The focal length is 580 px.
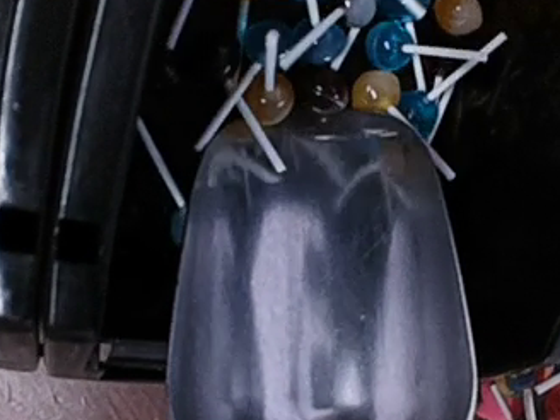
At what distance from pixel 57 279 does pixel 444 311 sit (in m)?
0.072

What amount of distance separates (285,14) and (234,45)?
0.016 m

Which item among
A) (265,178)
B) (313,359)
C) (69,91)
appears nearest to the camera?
(69,91)

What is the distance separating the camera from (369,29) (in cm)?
15.8

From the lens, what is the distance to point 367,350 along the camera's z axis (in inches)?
4.08

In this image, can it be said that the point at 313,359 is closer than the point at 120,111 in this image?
No

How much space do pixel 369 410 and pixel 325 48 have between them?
0.320 ft

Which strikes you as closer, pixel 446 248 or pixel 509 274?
pixel 446 248

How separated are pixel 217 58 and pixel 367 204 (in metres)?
0.061

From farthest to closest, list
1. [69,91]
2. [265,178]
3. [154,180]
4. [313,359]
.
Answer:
[154,180], [265,178], [313,359], [69,91]

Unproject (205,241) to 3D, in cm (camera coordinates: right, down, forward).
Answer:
(-1.5, 0.7, 12.0)

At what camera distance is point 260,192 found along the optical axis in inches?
5.05

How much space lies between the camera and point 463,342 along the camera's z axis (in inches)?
4.19

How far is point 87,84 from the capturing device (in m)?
0.079

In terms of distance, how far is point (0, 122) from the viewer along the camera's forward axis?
0.077 meters

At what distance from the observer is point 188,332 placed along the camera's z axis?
0.350 feet

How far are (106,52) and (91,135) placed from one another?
0.040 ft

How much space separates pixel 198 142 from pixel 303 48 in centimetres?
3.8

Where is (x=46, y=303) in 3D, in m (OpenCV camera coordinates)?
(-0.037, 0.014, 0.087)

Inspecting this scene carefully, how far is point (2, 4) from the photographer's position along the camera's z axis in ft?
0.436

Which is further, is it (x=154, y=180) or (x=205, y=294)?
(x=154, y=180)

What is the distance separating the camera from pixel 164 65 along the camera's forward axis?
0.152 metres

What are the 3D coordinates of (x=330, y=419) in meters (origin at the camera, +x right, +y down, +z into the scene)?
(0.009, 0.036, 0.096)
